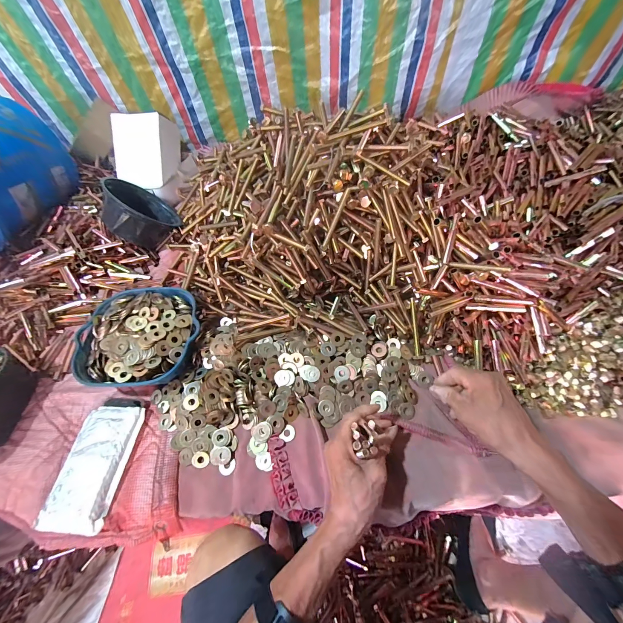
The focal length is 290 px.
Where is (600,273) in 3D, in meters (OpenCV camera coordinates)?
(0.494, -0.065, 0.489)

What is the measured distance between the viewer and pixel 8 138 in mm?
582

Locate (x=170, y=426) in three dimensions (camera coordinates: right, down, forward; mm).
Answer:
(-226, 185, 459)

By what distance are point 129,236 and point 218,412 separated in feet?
1.406

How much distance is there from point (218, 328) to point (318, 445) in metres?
0.276

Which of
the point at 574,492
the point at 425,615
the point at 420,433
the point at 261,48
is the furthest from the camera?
the point at 261,48

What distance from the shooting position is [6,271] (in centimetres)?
62.2

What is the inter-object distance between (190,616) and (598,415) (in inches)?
23.60

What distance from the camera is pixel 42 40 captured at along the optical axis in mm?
709

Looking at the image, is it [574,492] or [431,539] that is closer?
[574,492]

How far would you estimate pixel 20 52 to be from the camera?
728 millimetres

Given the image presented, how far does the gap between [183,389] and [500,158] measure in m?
0.770

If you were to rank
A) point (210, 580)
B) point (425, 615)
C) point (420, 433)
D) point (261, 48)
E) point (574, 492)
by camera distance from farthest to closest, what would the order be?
point (261, 48) → point (425, 615) → point (420, 433) → point (210, 580) → point (574, 492)

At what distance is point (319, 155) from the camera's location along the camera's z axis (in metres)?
0.492

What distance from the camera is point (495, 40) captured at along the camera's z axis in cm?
75.4

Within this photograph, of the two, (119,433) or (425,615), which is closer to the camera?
(119,433)

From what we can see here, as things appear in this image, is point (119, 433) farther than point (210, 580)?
Yes

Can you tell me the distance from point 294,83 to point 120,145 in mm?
497

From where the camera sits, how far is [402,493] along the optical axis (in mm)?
397

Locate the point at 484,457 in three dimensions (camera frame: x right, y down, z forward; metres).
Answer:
(0.241, 0.202, 0.397)

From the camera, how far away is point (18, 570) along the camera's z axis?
0.680 m

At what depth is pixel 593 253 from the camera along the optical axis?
1.586 feet

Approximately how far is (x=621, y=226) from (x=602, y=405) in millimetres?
293
